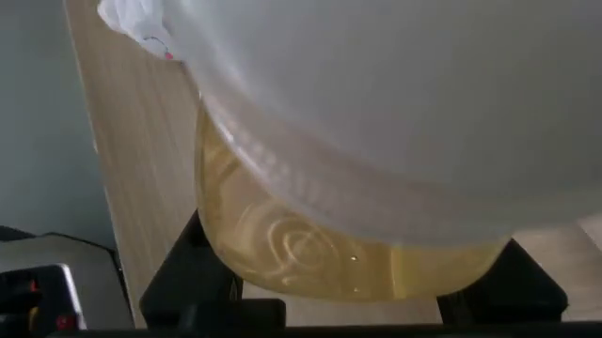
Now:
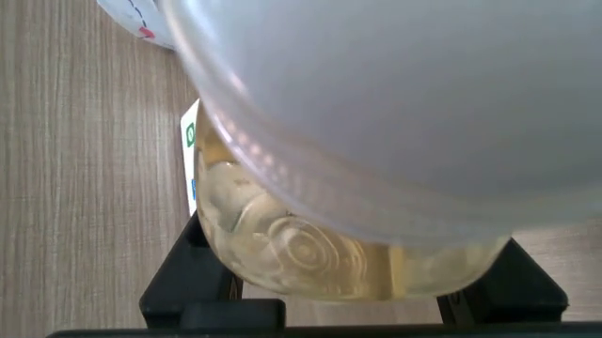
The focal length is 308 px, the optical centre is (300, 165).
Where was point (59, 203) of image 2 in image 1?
[147, 145]
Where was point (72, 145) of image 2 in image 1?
[146, 118]
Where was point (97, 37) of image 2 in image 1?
[144, 66]
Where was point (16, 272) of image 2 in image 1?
[137, 175]
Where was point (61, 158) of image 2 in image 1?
[143, 125]
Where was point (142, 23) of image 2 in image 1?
[165, 49]
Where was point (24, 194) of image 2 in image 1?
[131, 143]
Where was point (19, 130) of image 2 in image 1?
[121, 115]
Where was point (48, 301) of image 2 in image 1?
[154, 187]
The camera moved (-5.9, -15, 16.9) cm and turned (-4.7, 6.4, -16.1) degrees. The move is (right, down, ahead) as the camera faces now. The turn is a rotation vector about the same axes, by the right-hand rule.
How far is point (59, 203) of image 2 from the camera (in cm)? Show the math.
Same point in image 1: (147, 145)
Lens distortion: small
Corrected for the turn = (147, 145) rotated by (4.7, -6.4, 16.1) degrees = (116, 67)
Parallax in y = 67 - 203 = -136 px
Pixels from centre = 67 - 165 = -98 px
Depth = (focal length × move down - pixels from centre × move ahead) / parallax = (308 × (-15) - (-98) × 16.9) / (-136) = (-4620 - (-1656.2)) / (-136) = -2963.8 / (-136) = 21.8 cm
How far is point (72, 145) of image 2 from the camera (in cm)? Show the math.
Same point in image 1: (146, 118)
Lens distortion: small
Corrected for the turn = (146, 118) rotated by (4.7, -6.4, 16.1) degrees = (122, 38)
Parallax in y = 38 - 145 = -107 px
Pixels from centre = 38 - 165 = -127 px
Depth = (focal length × move down - pixels from centre × move ahead) / parallax = (308 × (-15) - (-127) × 16.9) / (-107) = (-4620 - (-2146.3)) / (-107) = -2473.7 / (-107) = 23.1 cm
